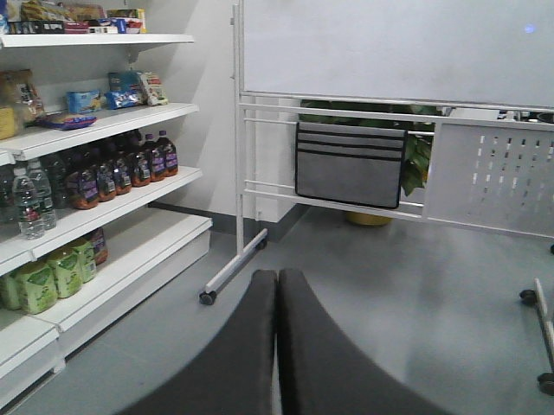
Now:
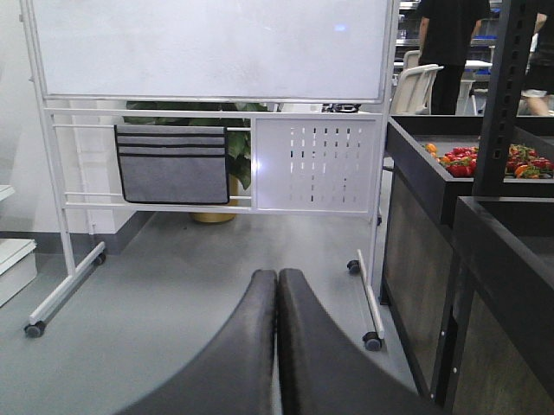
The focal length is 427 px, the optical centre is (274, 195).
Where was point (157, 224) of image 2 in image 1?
[311, 218]
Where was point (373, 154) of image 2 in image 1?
out of view
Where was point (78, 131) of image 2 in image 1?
[259, 125]
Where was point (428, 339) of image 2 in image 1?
out of view
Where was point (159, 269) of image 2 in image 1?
[314, 262]
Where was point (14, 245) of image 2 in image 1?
[195, 220]
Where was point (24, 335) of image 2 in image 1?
[199, 301]
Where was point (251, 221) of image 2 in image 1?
[406, 229]
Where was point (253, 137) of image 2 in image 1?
[435, 142]
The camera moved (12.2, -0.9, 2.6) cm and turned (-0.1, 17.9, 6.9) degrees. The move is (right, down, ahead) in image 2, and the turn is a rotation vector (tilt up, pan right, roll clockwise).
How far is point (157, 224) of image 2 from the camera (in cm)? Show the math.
Match in image 1: (311, 218)
Lens distortion: small
With the camera's turn undone = (311, 218) rotated by (0.1, -17.9, -6.9) degrees = (179, 221)
Parallax in x = 179 − 157 = 22 px
Pixels from centre = 179 − 274 = -95 px
Depth = (focal length × move right − pixels from centre × move ahead) ÷ parallax = (427 × 12.2 − (-95) × 2.6) ÷ 22 = (5209.4 − (-247)) ÷ 22 = 5456.4 ÷ 22 = 248.0 cm
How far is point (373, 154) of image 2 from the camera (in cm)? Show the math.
Match in image 1: out of view, so can't triangulate
Depth ≈ 151.3 cm
